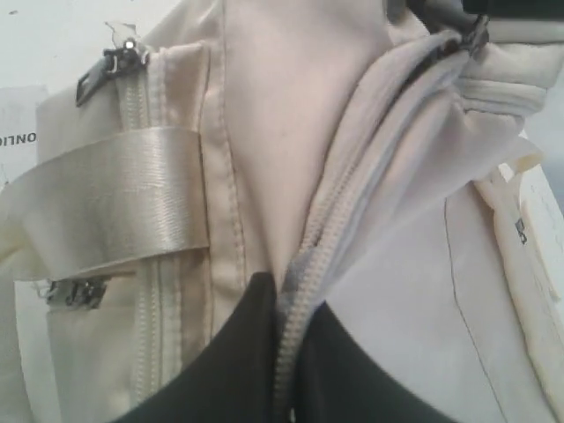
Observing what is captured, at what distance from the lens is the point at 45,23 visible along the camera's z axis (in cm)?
27.2

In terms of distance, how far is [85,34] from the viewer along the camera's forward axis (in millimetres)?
281

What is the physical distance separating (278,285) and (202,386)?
42 millimetres

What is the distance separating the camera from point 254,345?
0.080m

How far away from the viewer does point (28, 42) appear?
26.2cm

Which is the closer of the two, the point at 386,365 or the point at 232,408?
the point at 232,408

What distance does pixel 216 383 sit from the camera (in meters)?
0.068

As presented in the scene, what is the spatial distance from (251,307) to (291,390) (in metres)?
0.018

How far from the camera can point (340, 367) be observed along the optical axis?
7.4 centimetres

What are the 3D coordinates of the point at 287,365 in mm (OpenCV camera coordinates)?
(1, 35, 89)

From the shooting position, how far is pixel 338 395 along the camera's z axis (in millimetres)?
66

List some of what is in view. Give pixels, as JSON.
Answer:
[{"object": "pale webbing handle", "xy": [115, 193]}]

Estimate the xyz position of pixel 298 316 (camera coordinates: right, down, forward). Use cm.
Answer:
(0.4, 2.6, 9.2)

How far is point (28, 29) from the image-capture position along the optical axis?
0.266m

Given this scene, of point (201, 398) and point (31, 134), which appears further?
point (31, 134)

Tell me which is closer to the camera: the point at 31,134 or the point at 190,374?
the point at 190,374

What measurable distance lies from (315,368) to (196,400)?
2.1cm
